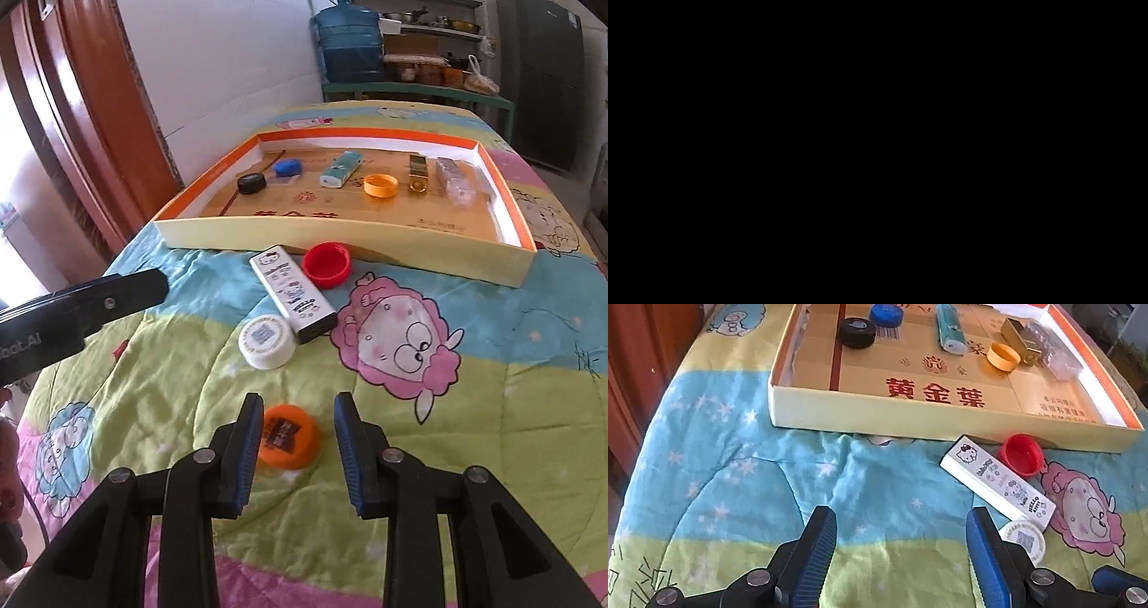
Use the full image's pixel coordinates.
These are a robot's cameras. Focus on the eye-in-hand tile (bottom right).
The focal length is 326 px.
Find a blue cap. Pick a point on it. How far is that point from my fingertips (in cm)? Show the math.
Where the fingertips would meet: at (902, 513), depth: about 13.1 cm
Blue cap: at (886, 313), depth: about 27.7 cm
Ahead = object depth - fingertip depth = 27.7 - 13.1 = 14.6 cm
Right of the fingertips: about -1.5 cm
Down from the fingertips: about -13.6 cm
Total distance = sqrt(ahead^2 + right^2 + down^2) = sqrt(14.6^2 + (-1.5)^2 + (-13.6)^2) = 20.0 cm
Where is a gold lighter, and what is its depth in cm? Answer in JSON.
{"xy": [1021, 335], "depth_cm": 30.7}
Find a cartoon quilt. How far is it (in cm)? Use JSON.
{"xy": [724, 491], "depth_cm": 15.4}
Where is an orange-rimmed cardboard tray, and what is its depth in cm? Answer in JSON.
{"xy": [814, 416], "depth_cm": 18.4}
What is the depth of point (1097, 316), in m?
1.46
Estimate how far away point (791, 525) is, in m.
0.15
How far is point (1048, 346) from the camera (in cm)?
31.2
